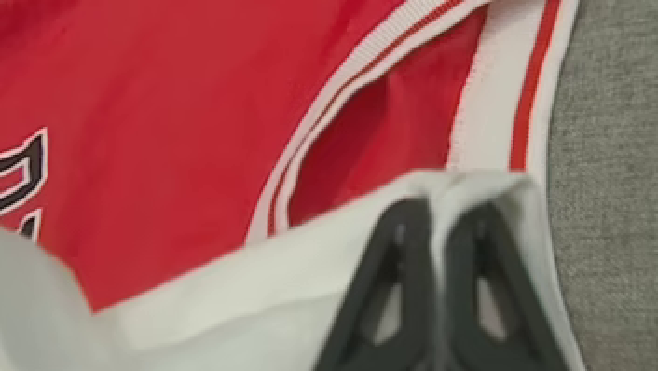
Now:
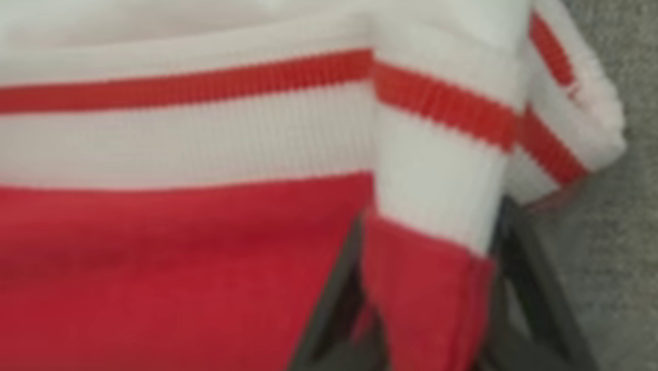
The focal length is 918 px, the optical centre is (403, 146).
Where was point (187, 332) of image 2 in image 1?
out of view
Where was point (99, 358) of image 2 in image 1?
out of view
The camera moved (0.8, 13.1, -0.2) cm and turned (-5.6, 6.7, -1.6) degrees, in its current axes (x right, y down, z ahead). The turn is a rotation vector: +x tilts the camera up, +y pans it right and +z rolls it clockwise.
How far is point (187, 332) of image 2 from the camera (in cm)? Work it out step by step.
Match in image 1: out of view, so can't triangulate
Depth ~ 11.3 cm
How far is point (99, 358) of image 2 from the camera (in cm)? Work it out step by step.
Match in image 1: out of view, so can't triangulate
Depth ~ 11.7 cm
